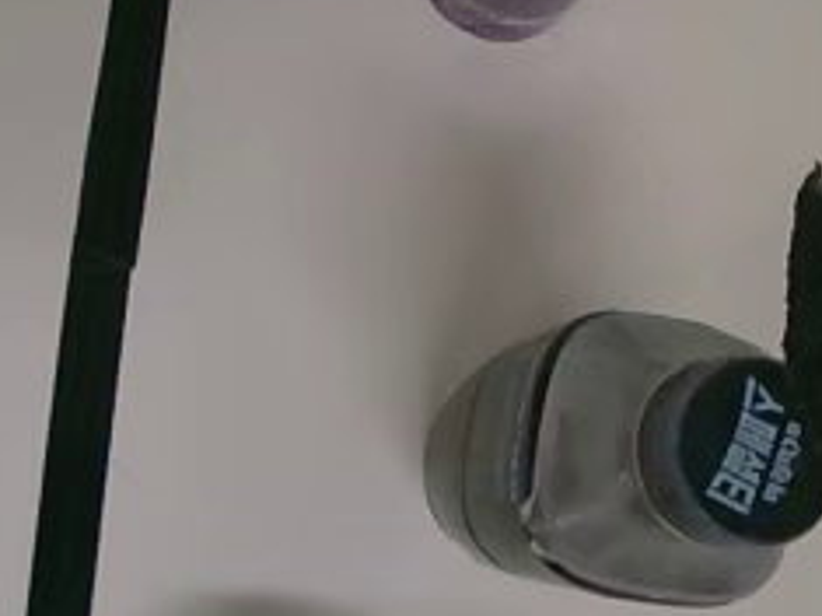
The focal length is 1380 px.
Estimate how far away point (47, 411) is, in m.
0.408
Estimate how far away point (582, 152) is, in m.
0.471
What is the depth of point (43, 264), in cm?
41.8
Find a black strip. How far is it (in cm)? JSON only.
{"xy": [113, 194], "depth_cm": 42.9}
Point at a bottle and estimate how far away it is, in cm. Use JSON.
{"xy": [634, 456], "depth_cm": 29.7}
